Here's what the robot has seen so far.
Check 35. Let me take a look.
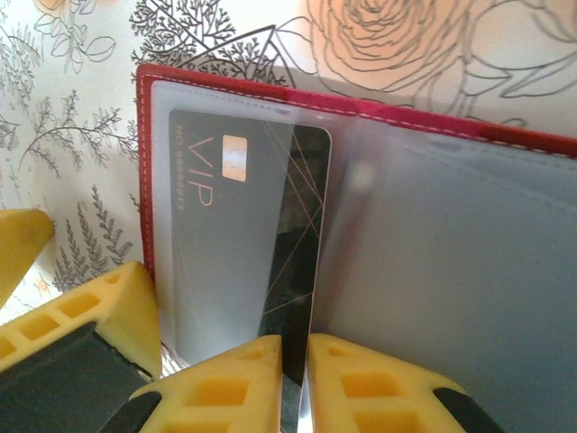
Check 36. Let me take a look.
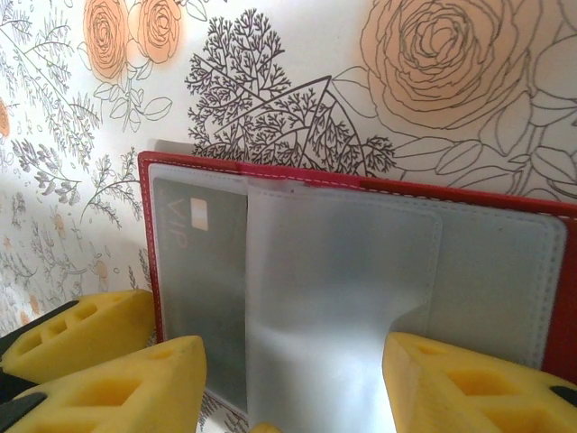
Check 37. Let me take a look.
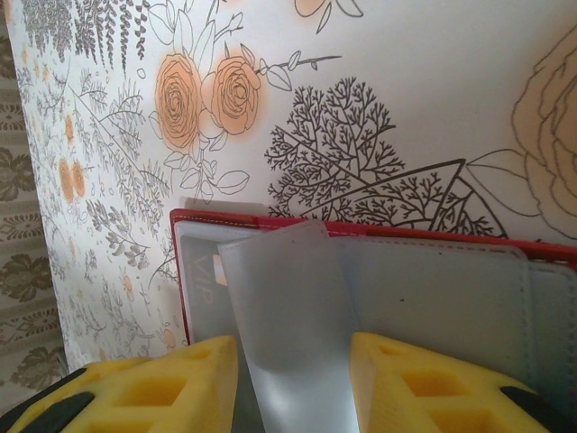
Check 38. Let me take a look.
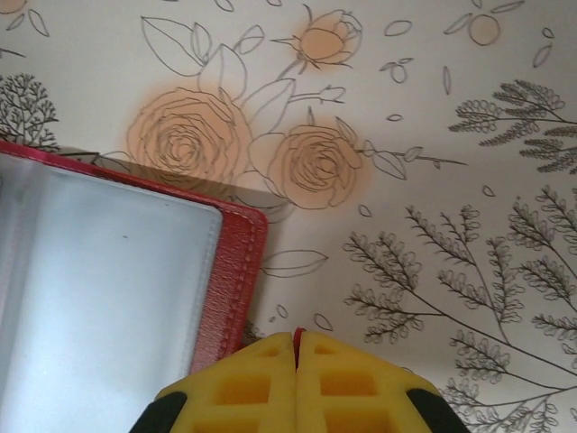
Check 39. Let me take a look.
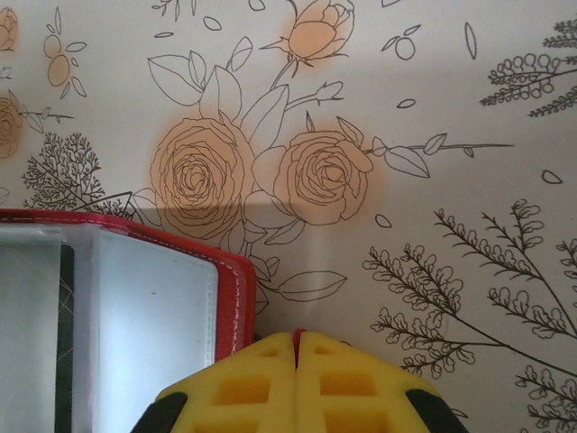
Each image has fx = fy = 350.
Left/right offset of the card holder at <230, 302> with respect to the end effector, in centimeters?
1.7 cm left or so.
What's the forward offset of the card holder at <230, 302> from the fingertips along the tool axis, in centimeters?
Approximately 0.6 cm.
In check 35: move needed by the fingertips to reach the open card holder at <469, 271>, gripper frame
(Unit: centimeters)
Move 3.4 cm right, 3.2 cm up and 1.1 cm back.
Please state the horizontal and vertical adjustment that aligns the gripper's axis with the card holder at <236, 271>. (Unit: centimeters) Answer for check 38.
Slide 1.8 cm left and 1.1 cm up.
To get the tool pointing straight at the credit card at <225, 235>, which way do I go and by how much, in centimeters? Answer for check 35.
Just 2.0 cm left and 2.2 cm up.
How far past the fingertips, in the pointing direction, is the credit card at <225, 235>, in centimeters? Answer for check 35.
2.3 cm from the fingertips.
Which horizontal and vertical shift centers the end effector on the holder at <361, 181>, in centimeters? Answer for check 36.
Go 1.7 cm right and 4.2 cm up.
